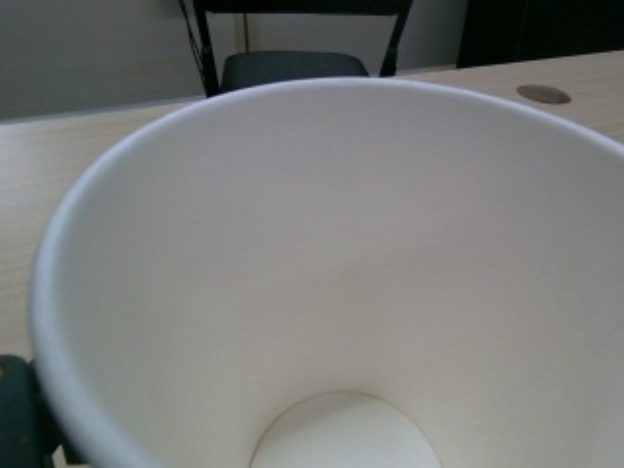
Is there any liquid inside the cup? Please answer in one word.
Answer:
No
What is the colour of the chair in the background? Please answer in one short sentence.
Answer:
The chair is black or very dark grey.
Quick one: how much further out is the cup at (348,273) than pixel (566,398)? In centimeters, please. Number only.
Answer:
2.1
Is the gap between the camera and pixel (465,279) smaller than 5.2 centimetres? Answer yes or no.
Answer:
no
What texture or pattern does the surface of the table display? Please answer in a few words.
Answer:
Light wood grain
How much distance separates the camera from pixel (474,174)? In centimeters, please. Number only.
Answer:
9.1
